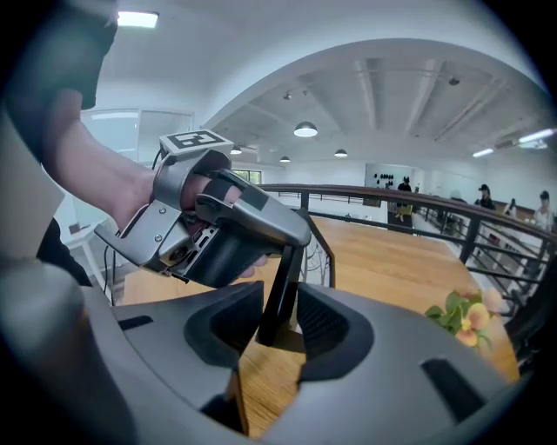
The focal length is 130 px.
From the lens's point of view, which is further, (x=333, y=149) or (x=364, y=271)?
(x=333, y=149)

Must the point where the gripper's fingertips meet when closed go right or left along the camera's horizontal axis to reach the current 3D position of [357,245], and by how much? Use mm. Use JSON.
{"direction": "right", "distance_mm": 320}

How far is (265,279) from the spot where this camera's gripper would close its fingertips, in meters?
0.242

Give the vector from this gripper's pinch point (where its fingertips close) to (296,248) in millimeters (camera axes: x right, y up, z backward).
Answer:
(21, 28, -7)

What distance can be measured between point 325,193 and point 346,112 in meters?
4.088

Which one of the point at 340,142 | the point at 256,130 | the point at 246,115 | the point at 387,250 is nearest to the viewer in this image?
the point at 387,250

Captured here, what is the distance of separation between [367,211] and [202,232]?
5.454m

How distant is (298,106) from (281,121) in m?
0.882

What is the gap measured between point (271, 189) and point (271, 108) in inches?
131.56

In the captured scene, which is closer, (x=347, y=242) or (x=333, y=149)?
(x=347, y=242)

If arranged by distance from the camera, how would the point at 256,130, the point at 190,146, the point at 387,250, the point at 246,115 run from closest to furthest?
the point at 190,146 < the point at 387,250 < the point at 246,115 < the point at 256,130

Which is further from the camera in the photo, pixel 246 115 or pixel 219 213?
pixel 246 115

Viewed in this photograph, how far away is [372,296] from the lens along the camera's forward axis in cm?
24.3

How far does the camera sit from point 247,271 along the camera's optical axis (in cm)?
12.7

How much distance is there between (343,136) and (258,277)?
590.4cm

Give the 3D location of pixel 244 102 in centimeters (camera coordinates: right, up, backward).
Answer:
(-46.9, 151.5, -134.7)

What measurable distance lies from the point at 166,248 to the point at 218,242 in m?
0.049

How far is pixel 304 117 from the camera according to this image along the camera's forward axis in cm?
355.8

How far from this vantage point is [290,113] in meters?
3.330

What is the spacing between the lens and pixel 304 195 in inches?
41.94

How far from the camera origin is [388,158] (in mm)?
4085

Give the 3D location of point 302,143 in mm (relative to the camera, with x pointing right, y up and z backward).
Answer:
(973, 3310, -5261)

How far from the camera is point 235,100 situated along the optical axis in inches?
50.22

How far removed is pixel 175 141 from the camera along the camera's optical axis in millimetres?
98

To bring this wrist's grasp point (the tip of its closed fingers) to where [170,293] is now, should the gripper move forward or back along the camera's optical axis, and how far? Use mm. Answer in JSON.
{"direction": "forward", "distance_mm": 134}

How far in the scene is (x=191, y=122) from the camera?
5.579 feet

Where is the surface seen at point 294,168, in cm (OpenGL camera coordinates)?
(69.7, 248.0, -610.8)
